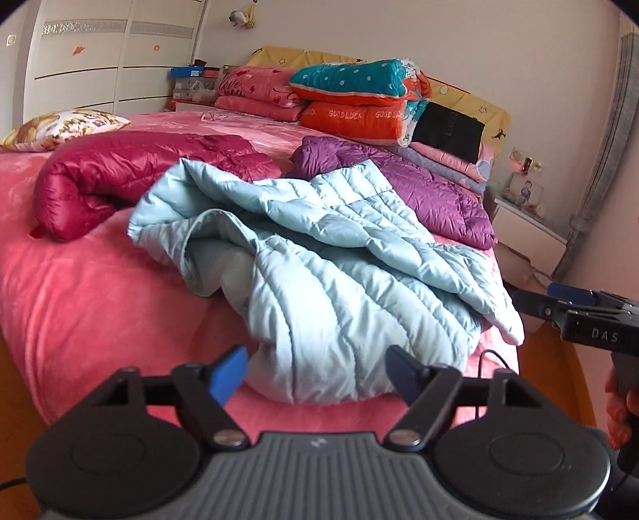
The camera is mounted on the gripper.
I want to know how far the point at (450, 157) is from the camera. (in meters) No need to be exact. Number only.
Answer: 1.34
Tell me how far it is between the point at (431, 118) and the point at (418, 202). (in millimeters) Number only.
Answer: 1127
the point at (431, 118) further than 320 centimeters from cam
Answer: No.
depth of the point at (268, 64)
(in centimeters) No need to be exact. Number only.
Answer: 183
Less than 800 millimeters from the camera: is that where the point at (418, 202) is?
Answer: Yes.
